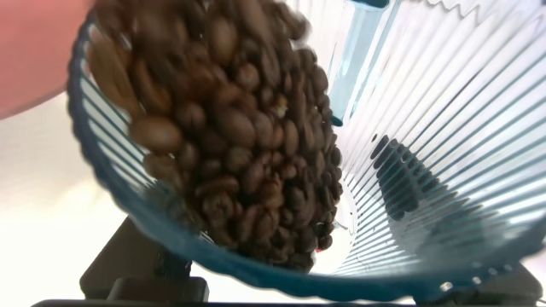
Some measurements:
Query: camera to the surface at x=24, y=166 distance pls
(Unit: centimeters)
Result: 15.5 centimeters
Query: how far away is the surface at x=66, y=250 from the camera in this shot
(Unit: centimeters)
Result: 20.7 centimeters
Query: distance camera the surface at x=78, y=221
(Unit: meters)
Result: 0.209 meters
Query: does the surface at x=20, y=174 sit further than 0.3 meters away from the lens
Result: no
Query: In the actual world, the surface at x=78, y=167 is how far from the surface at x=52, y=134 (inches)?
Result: 1.4 inches
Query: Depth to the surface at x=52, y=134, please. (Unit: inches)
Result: 6.5 inches
